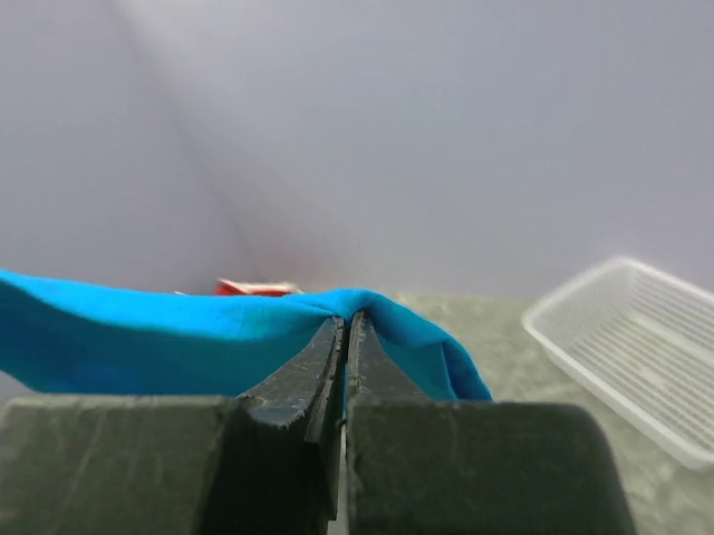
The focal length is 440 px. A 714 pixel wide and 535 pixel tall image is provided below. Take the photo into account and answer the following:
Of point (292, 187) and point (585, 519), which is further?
point (292, 187)

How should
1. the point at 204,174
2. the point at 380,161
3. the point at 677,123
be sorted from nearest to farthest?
the point at 677,123, the point at 380,161, the point at 204,174

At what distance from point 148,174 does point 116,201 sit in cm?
10.3

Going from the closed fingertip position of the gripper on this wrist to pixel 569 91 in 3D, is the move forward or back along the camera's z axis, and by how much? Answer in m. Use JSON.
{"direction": "forward", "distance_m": 0.538}

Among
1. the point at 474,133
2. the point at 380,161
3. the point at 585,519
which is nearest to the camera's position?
the point at 585,519

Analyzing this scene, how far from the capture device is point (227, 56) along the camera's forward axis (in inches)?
35.51

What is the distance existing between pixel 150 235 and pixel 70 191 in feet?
0.622

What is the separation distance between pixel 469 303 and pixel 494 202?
0.824ft

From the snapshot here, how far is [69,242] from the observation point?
0.845 m

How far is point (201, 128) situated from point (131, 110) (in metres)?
0.157

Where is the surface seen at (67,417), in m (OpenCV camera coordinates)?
(-0.023, 0.012, 0.033)

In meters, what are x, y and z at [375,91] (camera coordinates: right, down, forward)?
(0.018, -0.325, 0.821)

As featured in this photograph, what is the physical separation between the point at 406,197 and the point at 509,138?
0.249m

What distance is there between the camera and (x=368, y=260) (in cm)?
110.2

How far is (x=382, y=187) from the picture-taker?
950 millimetres

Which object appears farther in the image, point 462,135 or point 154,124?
point 154,124

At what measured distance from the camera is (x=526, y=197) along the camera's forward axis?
0.827m

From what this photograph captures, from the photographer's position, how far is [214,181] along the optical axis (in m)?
1.157

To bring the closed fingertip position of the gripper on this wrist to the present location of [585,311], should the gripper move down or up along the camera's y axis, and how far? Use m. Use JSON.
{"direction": "down", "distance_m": 0.068}

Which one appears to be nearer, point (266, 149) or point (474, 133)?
point (474, 133)

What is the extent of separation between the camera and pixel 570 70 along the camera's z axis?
26.34 inches

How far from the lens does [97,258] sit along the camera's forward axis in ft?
2.931

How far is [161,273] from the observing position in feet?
3.356

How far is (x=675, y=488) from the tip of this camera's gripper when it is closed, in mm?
683

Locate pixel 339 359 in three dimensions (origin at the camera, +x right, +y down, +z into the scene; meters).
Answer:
(-0.006, 0.022, 0.104)

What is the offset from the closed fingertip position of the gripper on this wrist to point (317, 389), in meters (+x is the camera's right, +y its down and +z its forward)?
(-0.004, 0.005, -0.067)

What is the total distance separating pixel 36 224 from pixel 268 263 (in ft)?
1.918
